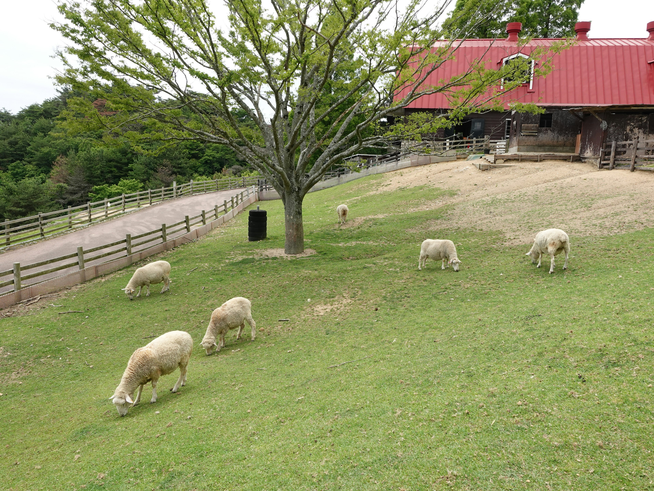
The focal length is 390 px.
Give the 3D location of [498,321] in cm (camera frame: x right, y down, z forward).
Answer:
(339, 151, 779)

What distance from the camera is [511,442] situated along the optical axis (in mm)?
4258

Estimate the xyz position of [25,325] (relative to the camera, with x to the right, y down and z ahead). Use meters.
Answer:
(-7.82, 2.06, 10.23)

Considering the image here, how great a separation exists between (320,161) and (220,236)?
8.18 meters

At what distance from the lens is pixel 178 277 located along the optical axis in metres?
13.7

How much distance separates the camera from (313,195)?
112ft

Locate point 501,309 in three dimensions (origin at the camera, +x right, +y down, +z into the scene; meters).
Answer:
(3.77, 1.37, 8.52)

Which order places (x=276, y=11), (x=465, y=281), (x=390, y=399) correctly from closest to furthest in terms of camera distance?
(x=390, y=399), (x=465, y=281), (x=276, y=11)

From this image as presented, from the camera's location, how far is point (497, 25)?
124ft

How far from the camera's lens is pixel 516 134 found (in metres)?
29.2

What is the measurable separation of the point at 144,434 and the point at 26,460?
5.01 feet

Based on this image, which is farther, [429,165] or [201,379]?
[429,165]

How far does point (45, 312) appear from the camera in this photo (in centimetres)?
1111

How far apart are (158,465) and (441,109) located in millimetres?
22365

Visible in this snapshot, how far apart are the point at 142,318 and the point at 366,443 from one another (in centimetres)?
794

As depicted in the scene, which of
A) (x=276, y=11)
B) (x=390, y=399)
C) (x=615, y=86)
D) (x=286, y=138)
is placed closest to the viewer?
(x=390, y=399)

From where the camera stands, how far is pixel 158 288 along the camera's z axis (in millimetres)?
13086

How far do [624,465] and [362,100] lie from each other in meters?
13.4

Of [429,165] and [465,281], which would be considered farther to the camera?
[429,165]

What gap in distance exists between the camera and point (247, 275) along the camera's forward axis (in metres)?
13.2

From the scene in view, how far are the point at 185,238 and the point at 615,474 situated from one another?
1837 cm

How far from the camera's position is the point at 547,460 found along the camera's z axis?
3938mm
